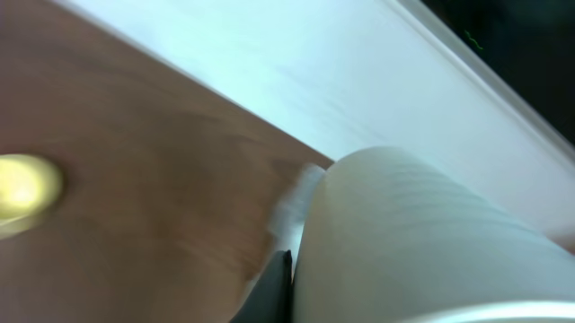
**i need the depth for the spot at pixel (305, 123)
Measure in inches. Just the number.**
26.7

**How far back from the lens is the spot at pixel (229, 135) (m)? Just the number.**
0.619

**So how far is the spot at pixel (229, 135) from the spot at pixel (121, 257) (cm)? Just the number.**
30.4

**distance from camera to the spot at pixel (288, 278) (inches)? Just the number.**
3.2

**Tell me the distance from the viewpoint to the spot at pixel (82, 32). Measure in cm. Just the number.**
53.5

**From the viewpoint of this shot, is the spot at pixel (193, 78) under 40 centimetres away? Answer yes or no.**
no

